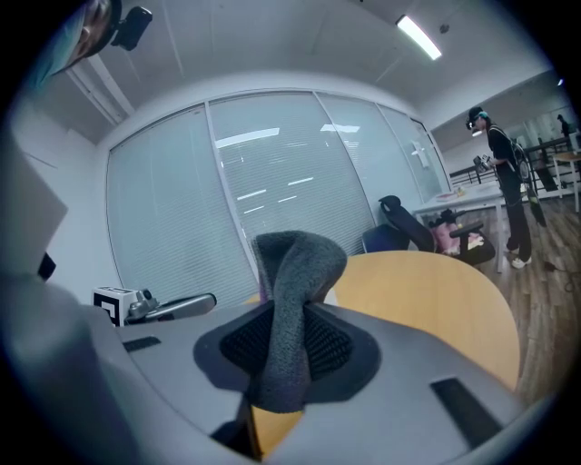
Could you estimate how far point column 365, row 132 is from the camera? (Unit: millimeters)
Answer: 1248 mm.
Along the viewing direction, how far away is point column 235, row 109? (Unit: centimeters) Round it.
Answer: 89 cm.
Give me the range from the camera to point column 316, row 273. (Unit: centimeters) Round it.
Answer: 10 cm.
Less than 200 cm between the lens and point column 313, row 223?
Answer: Yes.
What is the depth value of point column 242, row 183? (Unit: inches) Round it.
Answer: 35 in.
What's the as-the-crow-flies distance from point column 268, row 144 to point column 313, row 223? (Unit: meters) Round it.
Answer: 0.71 m.
